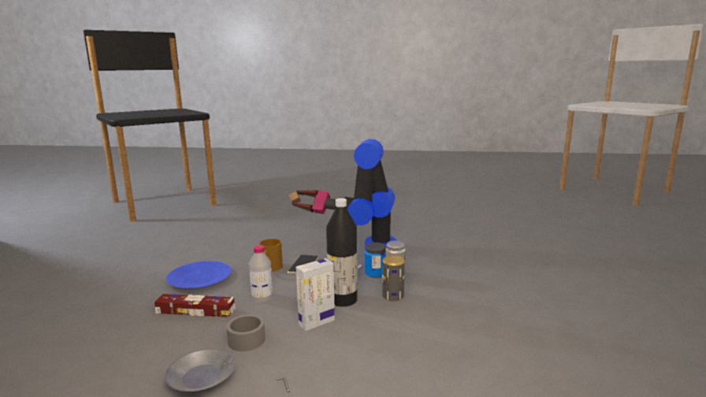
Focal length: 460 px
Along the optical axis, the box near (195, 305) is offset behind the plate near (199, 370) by 23 cm.
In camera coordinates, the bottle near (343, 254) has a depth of 129 cm.
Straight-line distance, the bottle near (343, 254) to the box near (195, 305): 44 cm.
